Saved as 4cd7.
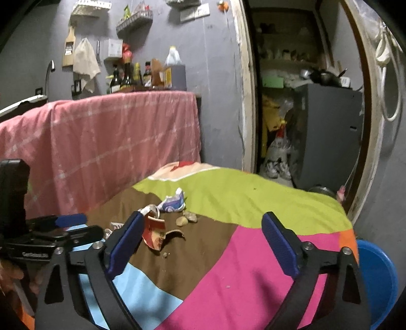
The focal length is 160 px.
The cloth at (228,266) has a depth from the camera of 160 millimetres.
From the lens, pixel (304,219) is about 198 millimetres away.
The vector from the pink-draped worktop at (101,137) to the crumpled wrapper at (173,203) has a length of 226 millimetres.
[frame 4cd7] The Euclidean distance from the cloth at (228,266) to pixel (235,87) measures 676 millimetres.
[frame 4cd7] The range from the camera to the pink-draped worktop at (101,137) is 299 millimetres.
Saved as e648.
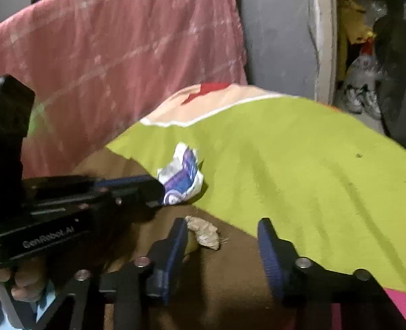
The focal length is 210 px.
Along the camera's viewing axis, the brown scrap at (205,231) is 129 millimetres out.
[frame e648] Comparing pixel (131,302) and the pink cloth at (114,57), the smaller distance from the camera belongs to pixel (131,302).
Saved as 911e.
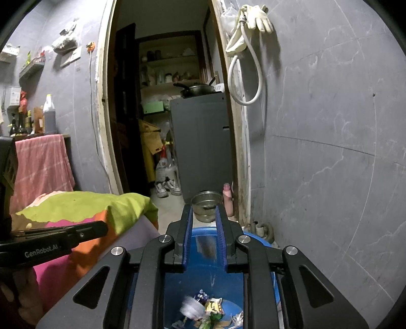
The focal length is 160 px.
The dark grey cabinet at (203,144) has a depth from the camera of 1099 millimetres.
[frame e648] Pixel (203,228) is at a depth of 132 millimetres.
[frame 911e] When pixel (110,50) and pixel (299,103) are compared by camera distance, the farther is pixel (110,50).
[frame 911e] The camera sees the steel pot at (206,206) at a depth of 977 millimetres.
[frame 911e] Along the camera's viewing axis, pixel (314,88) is 340 millimetres out.
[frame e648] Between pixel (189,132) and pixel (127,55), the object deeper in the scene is pixel (127,55).
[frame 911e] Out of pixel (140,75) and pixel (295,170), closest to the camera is pixel (295,170).
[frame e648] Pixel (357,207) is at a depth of 113 millimetres.
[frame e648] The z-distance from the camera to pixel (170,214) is 156 millimetres.
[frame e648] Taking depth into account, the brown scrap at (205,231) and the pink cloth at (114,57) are 269 millimetres apart.
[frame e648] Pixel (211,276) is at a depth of 113 millimetres.
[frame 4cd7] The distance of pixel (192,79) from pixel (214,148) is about 373 millimetres.
